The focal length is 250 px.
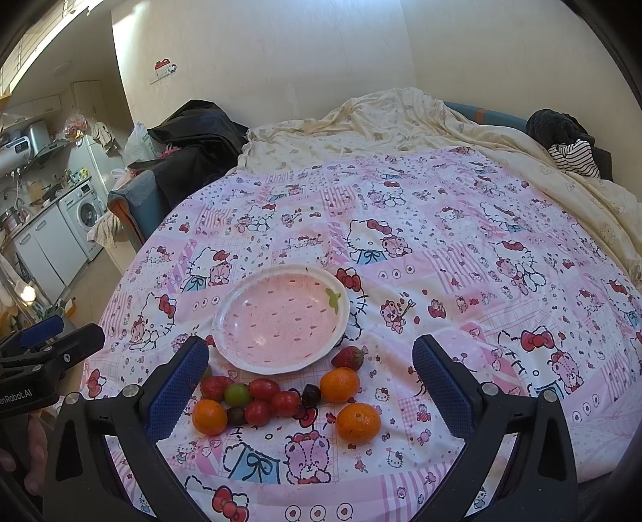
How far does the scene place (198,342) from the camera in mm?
104

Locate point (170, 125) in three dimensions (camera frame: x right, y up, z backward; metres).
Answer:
(-0.747, 0.750, -1.000)

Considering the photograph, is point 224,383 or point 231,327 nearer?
point 224,383

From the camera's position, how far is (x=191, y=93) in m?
1.20

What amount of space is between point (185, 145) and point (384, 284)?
3.918 ft

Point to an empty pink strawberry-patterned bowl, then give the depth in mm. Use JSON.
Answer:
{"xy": [281, 317], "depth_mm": 364}

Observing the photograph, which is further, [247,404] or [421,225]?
[421,225]

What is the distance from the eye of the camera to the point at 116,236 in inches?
28.02

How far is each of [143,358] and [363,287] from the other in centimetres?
35.6

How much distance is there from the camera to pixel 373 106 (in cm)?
121.4

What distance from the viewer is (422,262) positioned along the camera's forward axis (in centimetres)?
36.9

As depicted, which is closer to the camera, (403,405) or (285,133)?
(403,405)

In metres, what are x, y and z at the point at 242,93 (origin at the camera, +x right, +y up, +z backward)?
(-0.444, 1.127, -1.282)

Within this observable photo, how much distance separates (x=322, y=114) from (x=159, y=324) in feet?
5.15

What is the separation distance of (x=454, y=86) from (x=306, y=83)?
0.93m

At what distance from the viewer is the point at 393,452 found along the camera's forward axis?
17.6cm

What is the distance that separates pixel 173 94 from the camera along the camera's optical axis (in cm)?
116.9

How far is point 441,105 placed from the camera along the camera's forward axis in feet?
3.39
